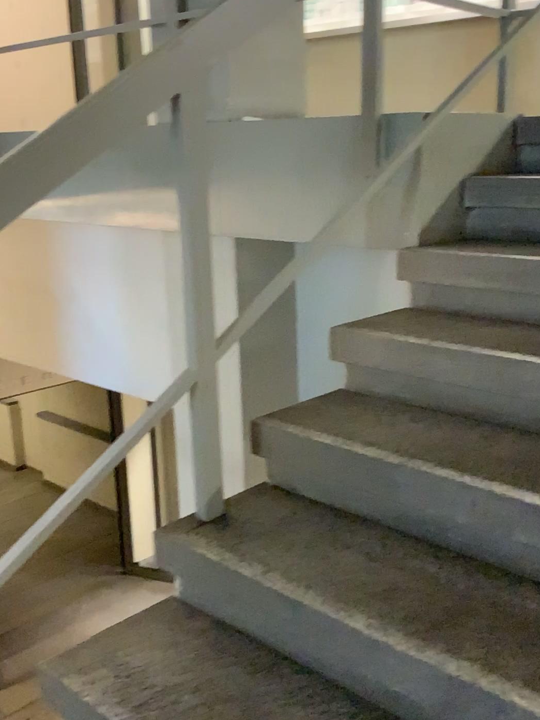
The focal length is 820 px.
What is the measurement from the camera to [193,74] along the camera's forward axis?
1506 mm

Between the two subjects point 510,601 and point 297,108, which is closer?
point 510,601

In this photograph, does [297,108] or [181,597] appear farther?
[297,108]

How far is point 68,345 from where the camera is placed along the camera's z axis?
13.3ft

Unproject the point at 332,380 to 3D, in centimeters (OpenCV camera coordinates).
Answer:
(23, 7, 299)

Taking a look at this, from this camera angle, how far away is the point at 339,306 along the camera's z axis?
2825 mm

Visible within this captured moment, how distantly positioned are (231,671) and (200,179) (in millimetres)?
923

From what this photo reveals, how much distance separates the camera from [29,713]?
1638 millimetres

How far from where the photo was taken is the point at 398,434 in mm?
1732

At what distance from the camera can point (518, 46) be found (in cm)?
247

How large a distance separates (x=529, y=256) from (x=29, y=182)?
1176 mm

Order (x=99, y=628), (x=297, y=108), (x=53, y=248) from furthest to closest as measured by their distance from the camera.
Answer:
(x=53, y=248), (x=297, y=108), (x=99, y=628)

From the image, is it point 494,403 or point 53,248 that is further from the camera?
point 53,248

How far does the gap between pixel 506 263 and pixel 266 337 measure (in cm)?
115

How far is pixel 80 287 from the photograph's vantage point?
3.96 m

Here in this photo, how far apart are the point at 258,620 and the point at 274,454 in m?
0.41

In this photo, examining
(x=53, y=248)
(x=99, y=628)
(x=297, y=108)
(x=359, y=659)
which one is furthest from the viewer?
(x=53, y=248)

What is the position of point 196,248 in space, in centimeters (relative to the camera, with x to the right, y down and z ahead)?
(-14, -21, 159)

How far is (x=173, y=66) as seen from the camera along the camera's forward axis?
146 centimetres

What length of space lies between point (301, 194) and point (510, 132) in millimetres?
634

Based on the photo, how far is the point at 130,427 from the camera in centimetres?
162

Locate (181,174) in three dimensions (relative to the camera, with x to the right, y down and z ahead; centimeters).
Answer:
(-17, -35, 159)

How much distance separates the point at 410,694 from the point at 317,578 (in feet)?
0.88
